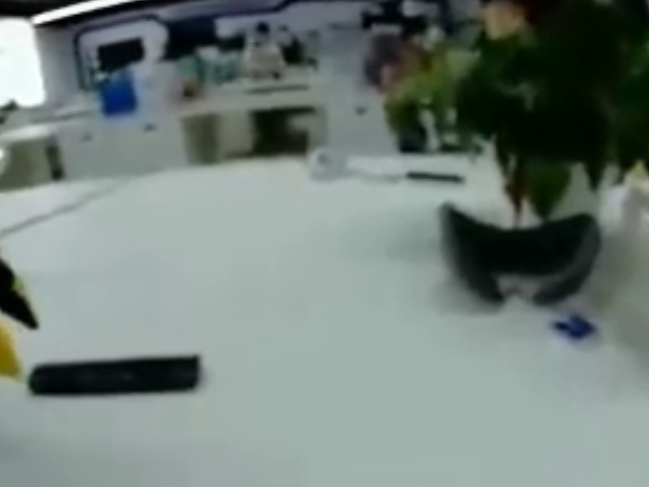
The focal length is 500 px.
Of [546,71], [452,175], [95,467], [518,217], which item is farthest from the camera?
[452,175]

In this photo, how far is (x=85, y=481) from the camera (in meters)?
0.267

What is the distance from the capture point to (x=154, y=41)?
14.802 ft

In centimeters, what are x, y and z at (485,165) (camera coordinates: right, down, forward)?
(35.3, -17.1, 103.8)

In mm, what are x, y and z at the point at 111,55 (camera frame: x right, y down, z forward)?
(-2062, -1964, 4456)

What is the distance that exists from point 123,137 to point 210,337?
2.407m

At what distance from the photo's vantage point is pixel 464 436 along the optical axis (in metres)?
0.310

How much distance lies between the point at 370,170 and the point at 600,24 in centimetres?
62.1

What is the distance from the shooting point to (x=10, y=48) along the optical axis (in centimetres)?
429.0

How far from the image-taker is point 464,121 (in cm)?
54.6

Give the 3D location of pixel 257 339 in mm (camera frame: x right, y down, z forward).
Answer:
(-59, 86, 432)

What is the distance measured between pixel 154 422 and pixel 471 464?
223 mm

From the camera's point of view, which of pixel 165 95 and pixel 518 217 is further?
pixel 165 95

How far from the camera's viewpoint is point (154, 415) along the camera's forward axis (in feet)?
1.100

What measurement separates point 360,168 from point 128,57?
436.1 centimetres

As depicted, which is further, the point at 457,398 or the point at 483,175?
the point at 483,175

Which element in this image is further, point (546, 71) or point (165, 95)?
point (165, 95)

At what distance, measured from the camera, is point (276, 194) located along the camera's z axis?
877 millimetres

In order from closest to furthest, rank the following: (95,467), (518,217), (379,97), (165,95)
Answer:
1. (95,467)
2. (518,217)
3. (379,97)
4. (165,95)

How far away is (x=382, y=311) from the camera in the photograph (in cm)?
47.2

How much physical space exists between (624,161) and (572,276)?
5.28 inches

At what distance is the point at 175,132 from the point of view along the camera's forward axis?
2.534 m

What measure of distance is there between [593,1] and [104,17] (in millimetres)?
5364
